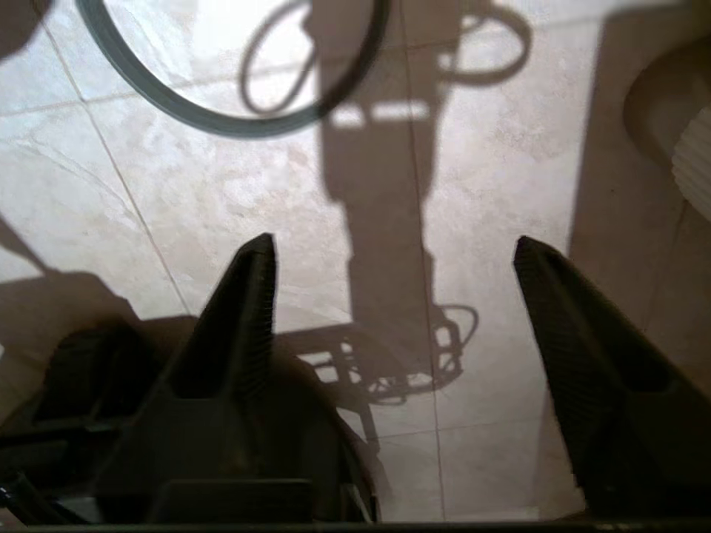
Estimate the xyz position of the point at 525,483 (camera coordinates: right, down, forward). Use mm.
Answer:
(331, 424, 923)

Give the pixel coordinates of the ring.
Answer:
[182,111]

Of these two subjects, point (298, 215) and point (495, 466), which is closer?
point (298, 215)

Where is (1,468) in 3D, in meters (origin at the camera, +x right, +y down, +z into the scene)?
(-0.330, 0.188, 0.443)

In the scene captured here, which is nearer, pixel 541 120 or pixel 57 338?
pixel 541 120

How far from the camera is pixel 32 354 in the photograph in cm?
65.5

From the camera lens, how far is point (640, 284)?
61.5cm

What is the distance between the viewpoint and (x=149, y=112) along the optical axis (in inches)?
18.06

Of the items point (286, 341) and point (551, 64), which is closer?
point (551, 64)

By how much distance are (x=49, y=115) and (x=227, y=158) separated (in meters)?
0.168

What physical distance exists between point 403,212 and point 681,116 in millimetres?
270

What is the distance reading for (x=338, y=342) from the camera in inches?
26.02

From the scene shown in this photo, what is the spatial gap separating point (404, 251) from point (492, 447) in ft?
1.538

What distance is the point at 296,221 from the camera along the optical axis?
1.769ft

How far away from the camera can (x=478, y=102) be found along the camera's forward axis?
0.462 meters

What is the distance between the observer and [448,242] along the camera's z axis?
564 millimetres

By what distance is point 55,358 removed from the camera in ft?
1.777

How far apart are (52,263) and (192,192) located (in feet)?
0.674
